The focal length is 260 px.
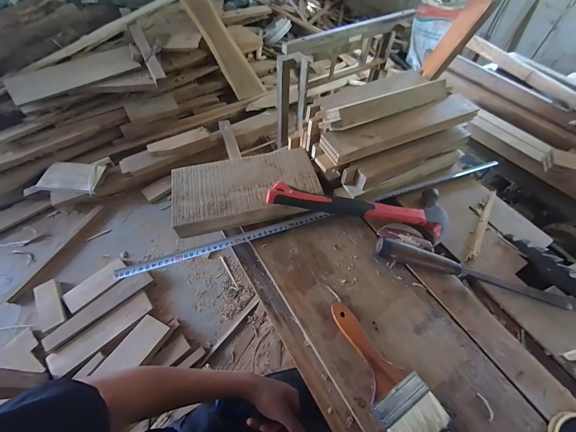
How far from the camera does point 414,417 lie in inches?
12.70

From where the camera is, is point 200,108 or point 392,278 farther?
point 200,108

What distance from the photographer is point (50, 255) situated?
140.5 centimetres

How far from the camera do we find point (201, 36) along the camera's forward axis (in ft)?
6.340

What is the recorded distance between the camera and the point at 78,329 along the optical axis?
115.7cm

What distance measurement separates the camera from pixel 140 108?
175.4cm

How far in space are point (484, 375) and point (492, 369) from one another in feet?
0.056

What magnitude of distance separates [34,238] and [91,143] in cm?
64.6

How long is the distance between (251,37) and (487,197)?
7.465ft

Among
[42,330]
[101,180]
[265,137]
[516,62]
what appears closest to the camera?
[516,62]

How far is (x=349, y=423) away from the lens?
341 millimetres

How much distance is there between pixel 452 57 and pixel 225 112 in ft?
5.592

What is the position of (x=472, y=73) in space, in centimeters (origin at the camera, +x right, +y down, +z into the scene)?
(60.0, -46.6, 86.0)

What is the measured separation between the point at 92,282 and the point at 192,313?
0.526 metres

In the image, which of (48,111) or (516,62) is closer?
(516,62)

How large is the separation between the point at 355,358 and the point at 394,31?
5.236ft

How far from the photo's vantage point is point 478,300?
1.376 feet

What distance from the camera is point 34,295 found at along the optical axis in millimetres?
1265

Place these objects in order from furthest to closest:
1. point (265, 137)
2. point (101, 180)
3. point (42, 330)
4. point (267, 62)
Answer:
point (267, 62), point (265, 137), point (101, 180), point (42, 330)

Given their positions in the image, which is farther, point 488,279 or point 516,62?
point 516,62

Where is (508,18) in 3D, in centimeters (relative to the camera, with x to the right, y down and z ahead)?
(149.5, -133.9, 178.7)

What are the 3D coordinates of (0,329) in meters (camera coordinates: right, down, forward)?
(-1.300, 0.512, 1.192)

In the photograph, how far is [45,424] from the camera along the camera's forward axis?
24.4cm
